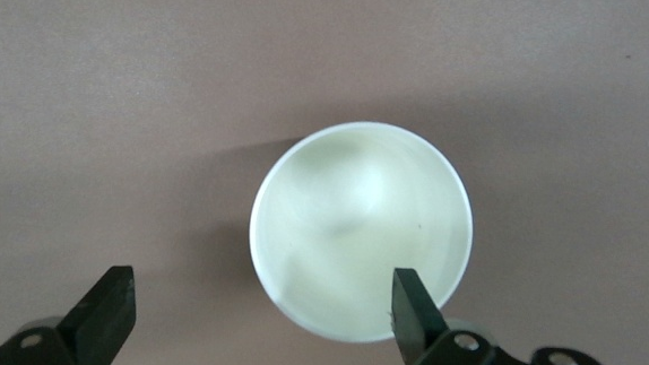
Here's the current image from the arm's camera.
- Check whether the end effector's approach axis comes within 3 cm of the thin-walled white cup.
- No
